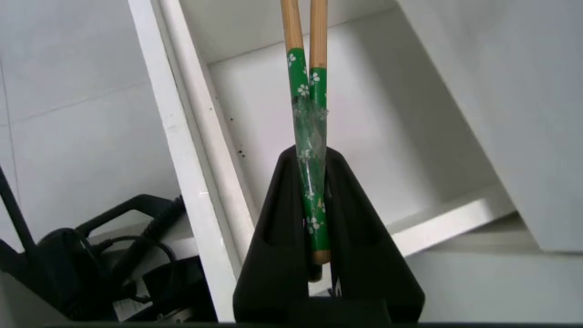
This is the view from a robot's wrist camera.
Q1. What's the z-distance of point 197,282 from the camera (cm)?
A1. 49.5 cm

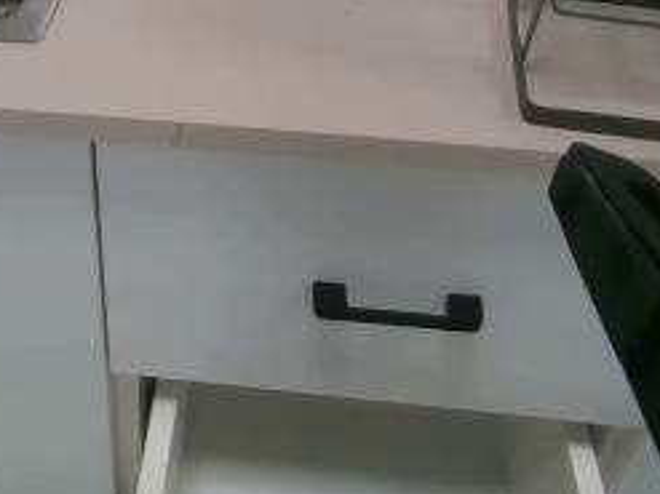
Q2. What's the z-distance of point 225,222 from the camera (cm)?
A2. 49.9 cm

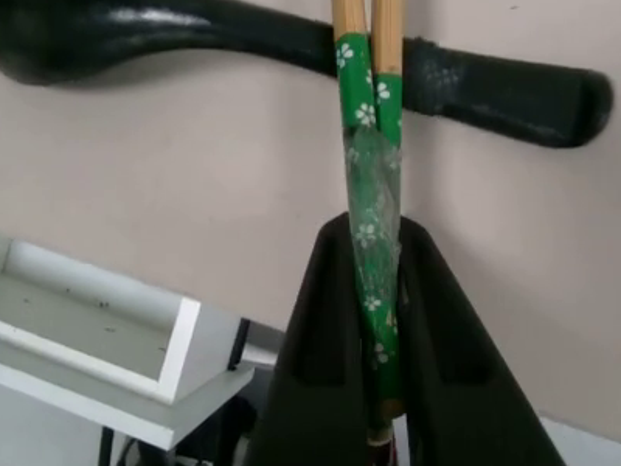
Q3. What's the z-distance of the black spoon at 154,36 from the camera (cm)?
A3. 12.1 cm

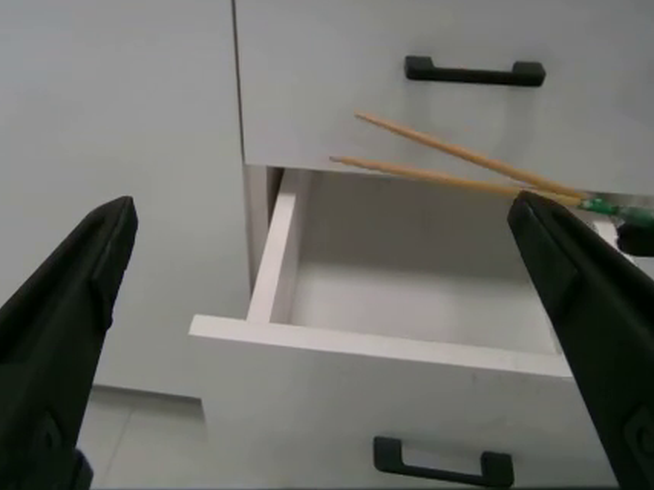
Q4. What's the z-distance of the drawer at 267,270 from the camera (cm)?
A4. 40.9 cm

